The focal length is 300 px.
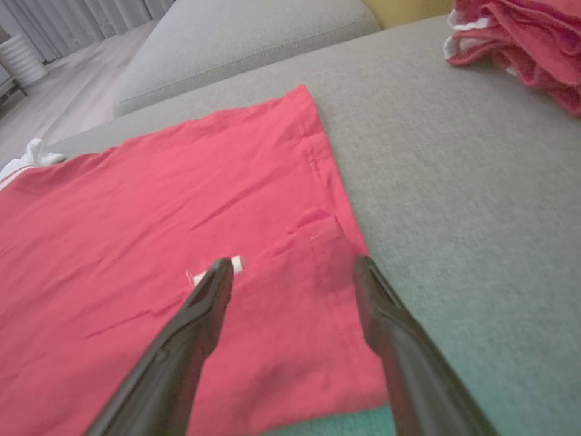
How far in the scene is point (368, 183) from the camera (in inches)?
7.33

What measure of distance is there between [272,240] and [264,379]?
74 millimetres

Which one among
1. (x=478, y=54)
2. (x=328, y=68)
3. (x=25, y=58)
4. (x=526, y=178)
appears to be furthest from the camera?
(x=25, y=58)

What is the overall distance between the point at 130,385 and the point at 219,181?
169 millimetres

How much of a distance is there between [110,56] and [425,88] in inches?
120.49

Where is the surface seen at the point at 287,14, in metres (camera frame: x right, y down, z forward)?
(-0.007, -0.381, 0.582)

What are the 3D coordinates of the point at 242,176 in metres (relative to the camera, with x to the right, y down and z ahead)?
(-0.034, -0.029, 0.212)

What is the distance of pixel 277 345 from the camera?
12.9cm

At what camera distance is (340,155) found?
0.208 m

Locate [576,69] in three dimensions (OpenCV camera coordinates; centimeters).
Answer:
(16.3, -8.5, 16.9)

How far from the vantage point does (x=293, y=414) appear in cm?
11.6

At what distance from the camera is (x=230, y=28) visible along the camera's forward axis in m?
0.602

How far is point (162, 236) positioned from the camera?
19.3 cm

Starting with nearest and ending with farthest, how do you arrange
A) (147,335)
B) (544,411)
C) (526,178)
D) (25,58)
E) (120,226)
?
1. (544,411)
2. (147,335)
3. (526,178)
4. (120,226)
5. (25,58)

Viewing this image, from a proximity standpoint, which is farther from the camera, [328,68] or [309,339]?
[328,68]

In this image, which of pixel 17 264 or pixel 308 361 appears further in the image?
pixel 17 264

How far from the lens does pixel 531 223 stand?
0.148 m

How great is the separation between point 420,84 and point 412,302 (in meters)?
0.189

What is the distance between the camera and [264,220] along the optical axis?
181mm

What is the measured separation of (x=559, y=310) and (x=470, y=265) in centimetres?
3.8

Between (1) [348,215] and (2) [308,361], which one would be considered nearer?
(2) [308,361]

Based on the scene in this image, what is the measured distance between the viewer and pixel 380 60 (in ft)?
0.967

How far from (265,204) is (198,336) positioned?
0.122 m
